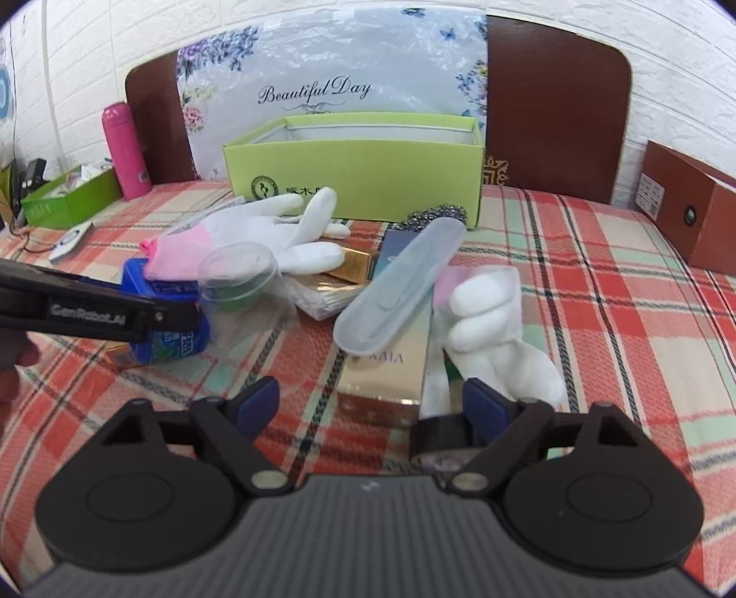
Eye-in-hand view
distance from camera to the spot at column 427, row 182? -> About 308 millimeters.
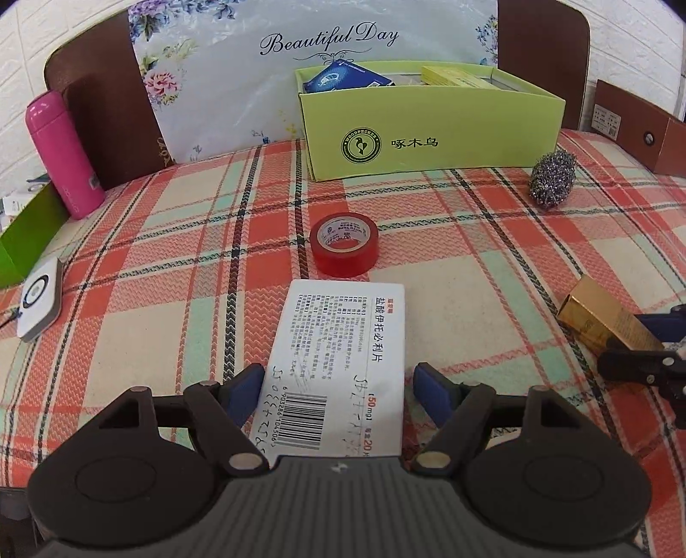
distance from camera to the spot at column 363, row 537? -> About 40 millimeters.
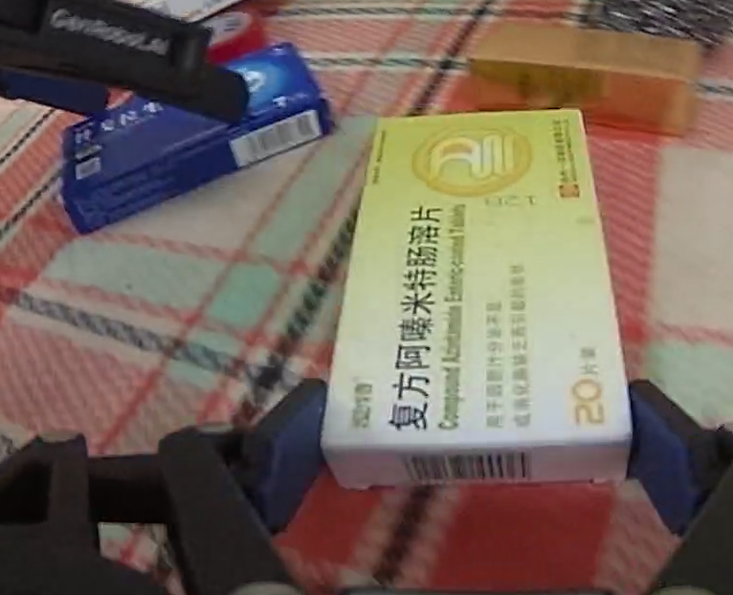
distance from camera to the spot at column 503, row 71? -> About 238 millimeters.
